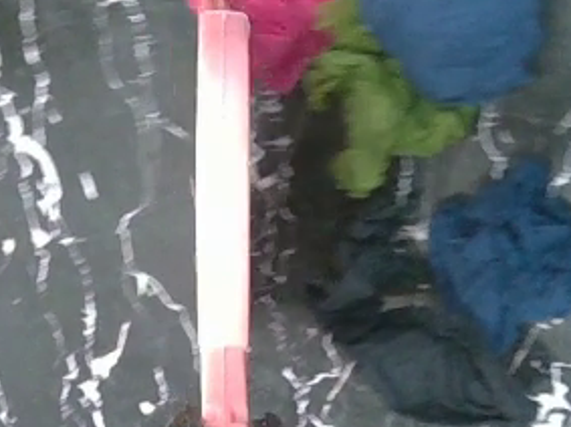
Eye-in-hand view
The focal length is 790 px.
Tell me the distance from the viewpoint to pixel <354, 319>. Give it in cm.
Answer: 23.4 centimetres
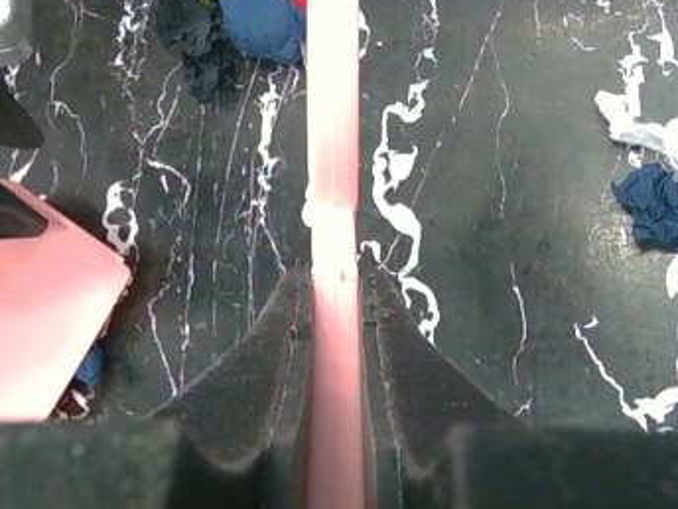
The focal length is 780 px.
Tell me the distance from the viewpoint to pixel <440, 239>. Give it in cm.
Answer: 37.6 centimetres
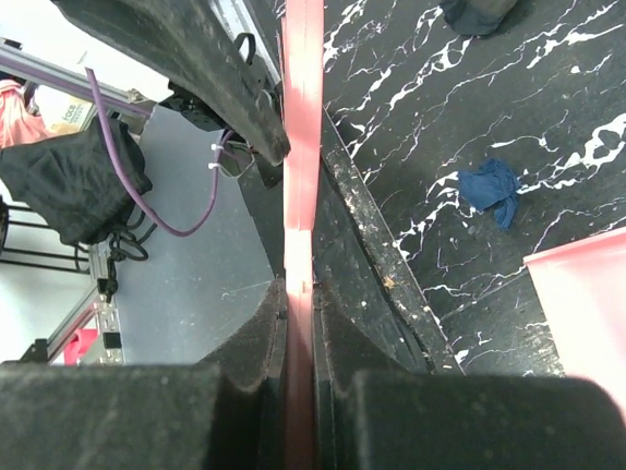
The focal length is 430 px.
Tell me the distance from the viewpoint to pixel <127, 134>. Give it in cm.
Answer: 76.3 centimetres
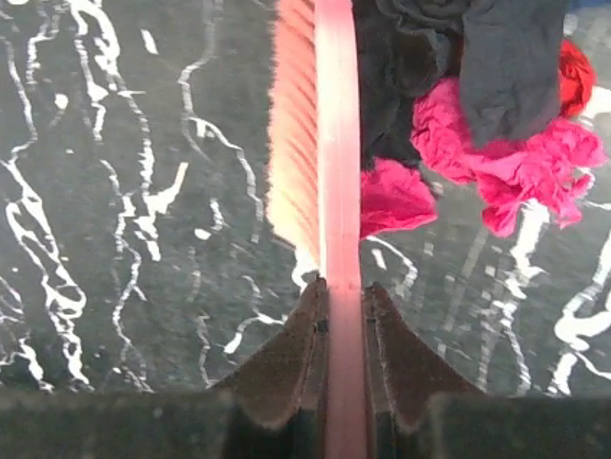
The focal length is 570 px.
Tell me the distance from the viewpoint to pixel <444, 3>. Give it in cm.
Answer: 16.4 centimetres
